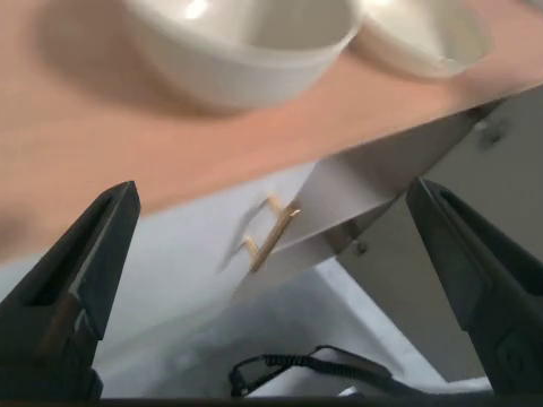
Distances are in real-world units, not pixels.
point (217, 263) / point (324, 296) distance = 670 millimeters
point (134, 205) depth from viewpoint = 145 millimeters
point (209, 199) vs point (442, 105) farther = point (442, 105)
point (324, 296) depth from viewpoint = 1016 millimeters
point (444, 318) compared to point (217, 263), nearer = point (217, 263)
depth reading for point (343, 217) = 649 millimeters
